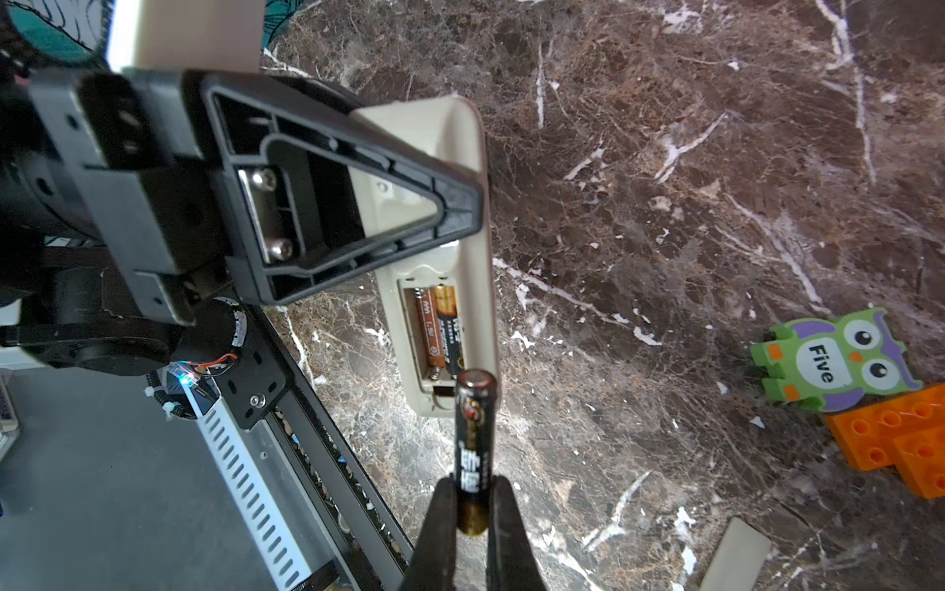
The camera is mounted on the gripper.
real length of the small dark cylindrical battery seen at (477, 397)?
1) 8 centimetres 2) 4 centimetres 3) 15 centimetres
2)

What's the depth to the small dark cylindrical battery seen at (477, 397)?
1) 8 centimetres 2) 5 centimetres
1)

